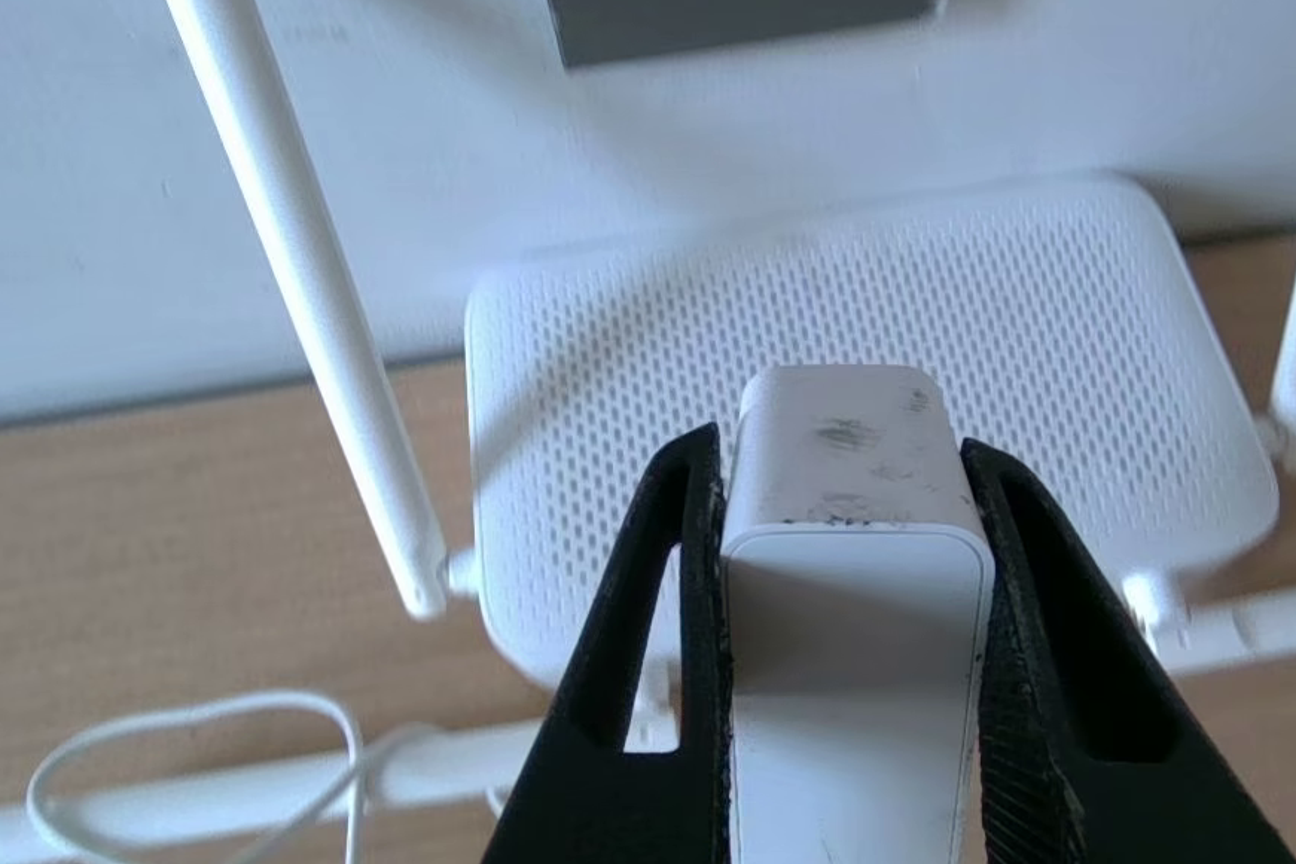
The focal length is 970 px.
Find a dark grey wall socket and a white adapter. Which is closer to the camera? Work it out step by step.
Dark grey wall socket: at (633, 6), depth ≈ 19.3 cm
White adapter: at (857, 559), depth ≈ 10.3 cm
Compare the depths: 10.3 < 19.3
Closer: white adapter
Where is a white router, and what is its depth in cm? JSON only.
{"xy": [1011, 289], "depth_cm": 23.8}
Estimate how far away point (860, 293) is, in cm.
24.0
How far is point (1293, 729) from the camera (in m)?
0.239
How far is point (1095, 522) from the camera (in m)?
0.213
